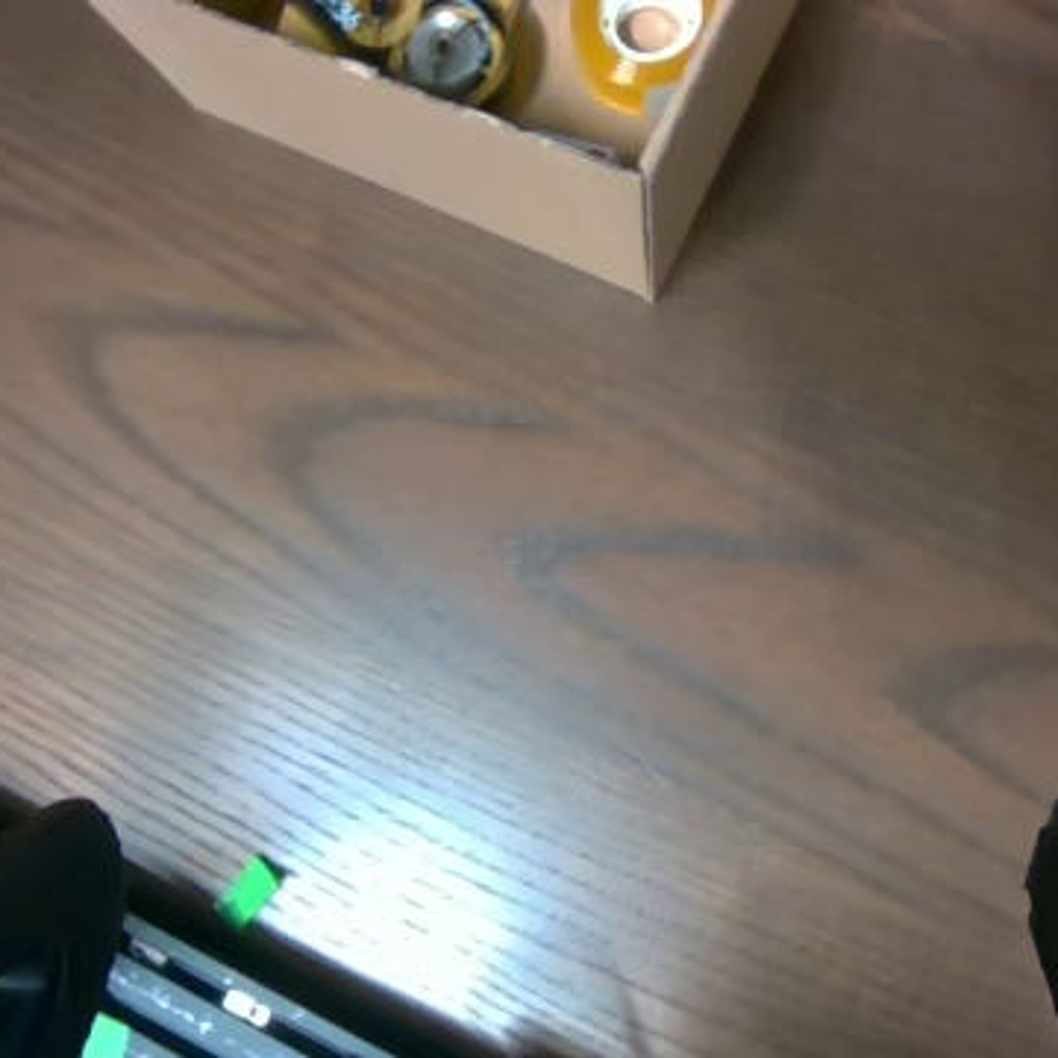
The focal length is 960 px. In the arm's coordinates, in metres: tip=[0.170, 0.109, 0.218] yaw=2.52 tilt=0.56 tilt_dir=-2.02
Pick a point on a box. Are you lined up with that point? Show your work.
Box: at (601, 210)
Spot straight below the gripper: (636, 710)
Offset right in the picture ≈ -0.008 m
Offset up in the picture ≈ 0.144 m
Picture right, in the arm's axes = (cos(yaw), sin(yaw)) = (cos(2.52), sin(2.52)) = (-0.813, 0.582)
Picture up, in the arm's axes = (-sin(yaw), cos(yaw)) = (-0.582, -0.813)
Move = offset right × picture right + offset up × picture up = -0.008 × (-0.813, 0.582) + 0.144 × (-0.582, -0.813) = (-0.077, -0.122) m
Goal = tip + move = (0.170, 0.109) + (-0.077, -0.122) = (0.093, -0.013) m
Distance to move = √((-0.077)² + (-0.122)²) = 0.144 m
Lined up (within 0.02 m)? 0.144 ≥ 0.02, so no
